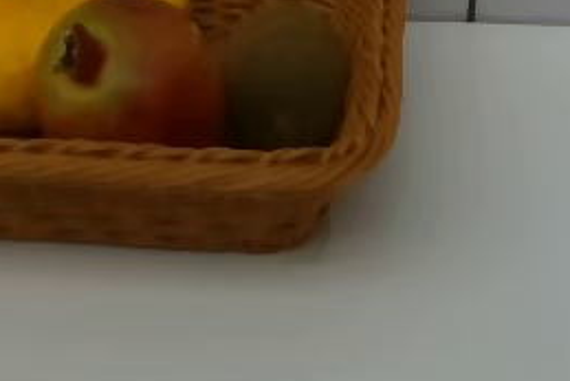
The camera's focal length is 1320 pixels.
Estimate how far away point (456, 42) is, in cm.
67.0
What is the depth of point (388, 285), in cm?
54.8
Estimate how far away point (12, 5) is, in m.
0.56
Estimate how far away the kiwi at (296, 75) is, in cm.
55.8
